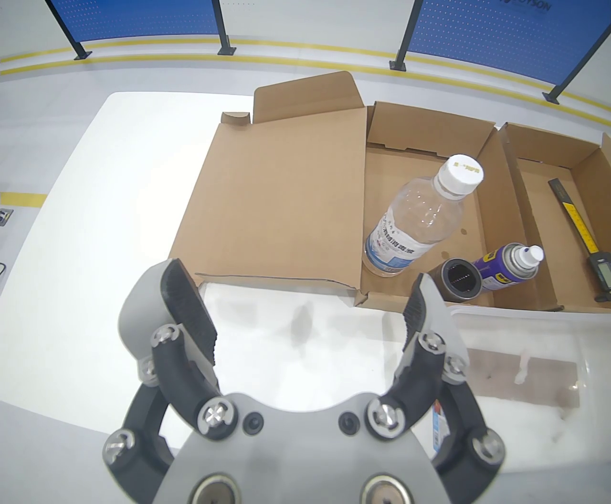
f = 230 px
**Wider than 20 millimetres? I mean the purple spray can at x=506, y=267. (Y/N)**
Y.

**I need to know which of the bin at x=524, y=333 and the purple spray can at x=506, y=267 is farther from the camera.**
The bin.

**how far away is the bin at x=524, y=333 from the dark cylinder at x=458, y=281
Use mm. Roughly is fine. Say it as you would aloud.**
One hundred forty-nine millimetres.

